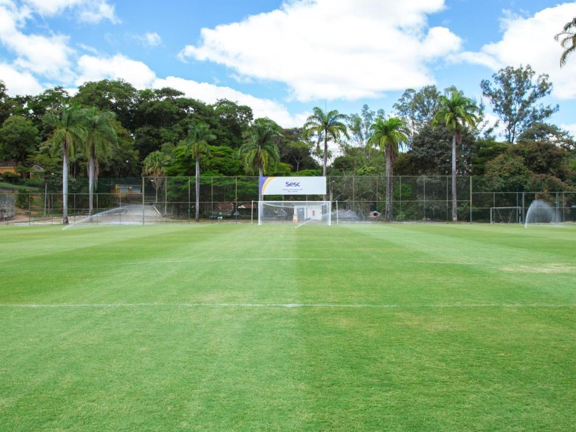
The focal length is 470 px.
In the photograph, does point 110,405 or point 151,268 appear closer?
point 110,405

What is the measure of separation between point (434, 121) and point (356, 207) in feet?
42.3

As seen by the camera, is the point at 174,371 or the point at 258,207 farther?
the point at 258,207

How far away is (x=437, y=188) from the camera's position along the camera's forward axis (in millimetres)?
44348

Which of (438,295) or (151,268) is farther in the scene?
(151,268)

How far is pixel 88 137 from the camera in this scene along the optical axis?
45771 mm

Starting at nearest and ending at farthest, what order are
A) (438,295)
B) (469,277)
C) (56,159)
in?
1. (438,295)
2. (469,277)
3. (56,159)

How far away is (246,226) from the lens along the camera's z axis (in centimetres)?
3418

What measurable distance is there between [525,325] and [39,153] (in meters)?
66.6

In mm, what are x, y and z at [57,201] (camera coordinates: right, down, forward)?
(-23971, -1526, 49057)

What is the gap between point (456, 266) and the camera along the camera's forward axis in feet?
35.9

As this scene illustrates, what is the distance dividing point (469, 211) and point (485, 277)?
3571cm

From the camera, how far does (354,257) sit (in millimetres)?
12781

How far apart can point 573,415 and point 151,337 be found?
3953 millimetres

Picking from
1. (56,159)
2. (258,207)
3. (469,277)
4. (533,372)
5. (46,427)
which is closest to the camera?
(46,427)

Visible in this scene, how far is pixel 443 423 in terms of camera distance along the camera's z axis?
3.15 metres

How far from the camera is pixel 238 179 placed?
158 ft

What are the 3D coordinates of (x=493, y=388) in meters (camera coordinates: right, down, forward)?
(1.61, 1.34, 3.74)

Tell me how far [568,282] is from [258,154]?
40501 mm

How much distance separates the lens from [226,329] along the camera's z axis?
5.55 m

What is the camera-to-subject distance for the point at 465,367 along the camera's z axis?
4205 millimetres

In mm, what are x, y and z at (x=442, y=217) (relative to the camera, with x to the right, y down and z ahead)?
(14155, 144, 43516)

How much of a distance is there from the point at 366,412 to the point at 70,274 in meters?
8.33
